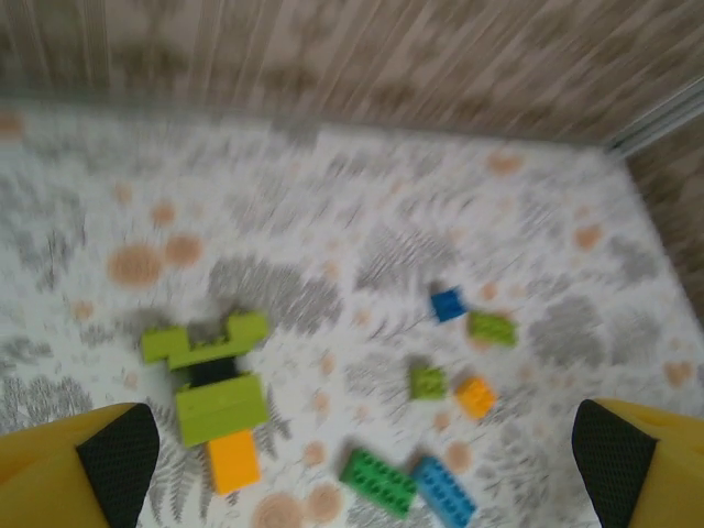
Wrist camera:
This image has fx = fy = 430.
Question: Tell me the depth offset from the carrot at (233, 461) to the surface at (526, 327). Give it in centimeters.
Answer: 22.5

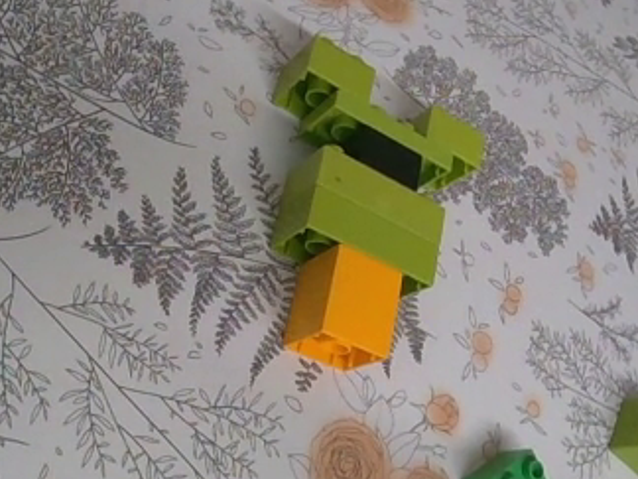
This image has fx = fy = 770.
Question: Tell me the depth offset from the surface at (109, 462) to the surface at (428, 87). Give it in centimeters.
Answer: 14.6

